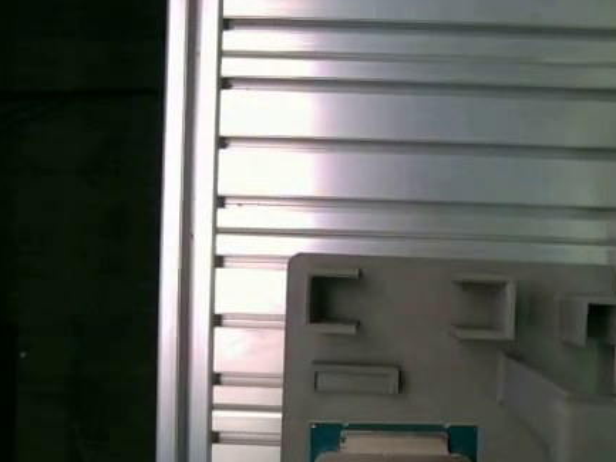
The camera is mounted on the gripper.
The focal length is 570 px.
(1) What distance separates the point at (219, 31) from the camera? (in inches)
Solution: Approximately 15.7in
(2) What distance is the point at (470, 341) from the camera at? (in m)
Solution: Approximately 0.360m
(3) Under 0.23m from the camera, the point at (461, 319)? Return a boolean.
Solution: False
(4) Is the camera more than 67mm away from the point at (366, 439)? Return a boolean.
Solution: True
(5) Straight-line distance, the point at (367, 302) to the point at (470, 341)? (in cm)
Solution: Approximately 7.2cm
